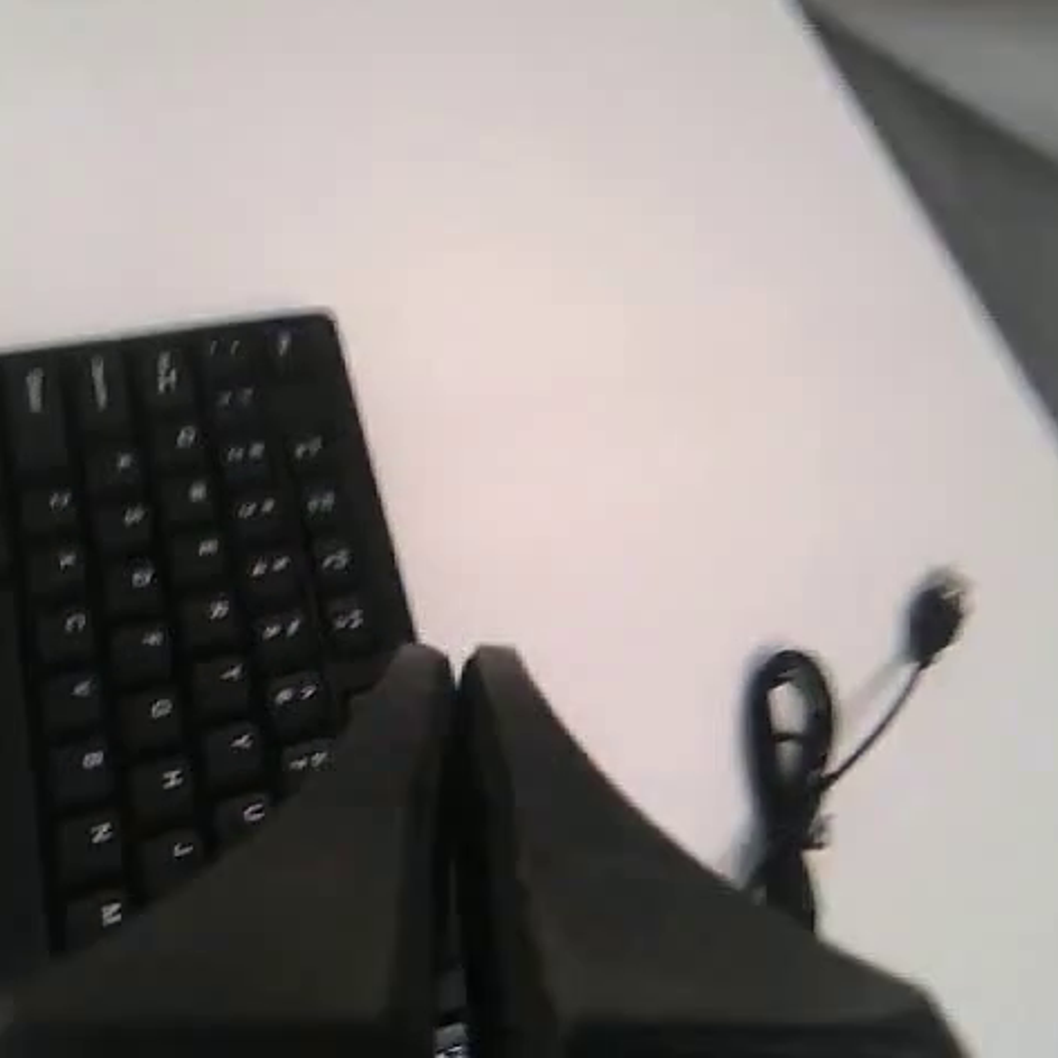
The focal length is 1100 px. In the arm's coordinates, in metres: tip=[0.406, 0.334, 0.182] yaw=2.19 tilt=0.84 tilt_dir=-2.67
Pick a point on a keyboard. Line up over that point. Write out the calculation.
Keyboard: at (108, 613)
Spot straight below the gripper: (309, 941)
Offset right in the image ≈ -0.062 m
Offset up in the image ≈ 0.082 m
Image right, in the arm's axes = (cos(yaw), sin(yaw)) = (cos(2.19), sin(2.19)) = (-0.580, 0.814)
Image up, in the arm's axes = (-sin(yaw), cos(yaw)) = (-0.814, -0.580)
Move = offset right * image right + offset up * image up = -0.062 * (-0.580, 0.814) + 0.082 * (-0.814, -0.580) = (-0.031, -0.098) m
New position = tip + move = (0.406, 0.334) + (-0.031, -0.098) = (0.375, 0.236) m
Length of the move = sqrt((-0.031)^2 + (-0.098)^2) = 0.103 m
Lined up before moving (within 0.02 m)? 0.103 >= 0.02, so no
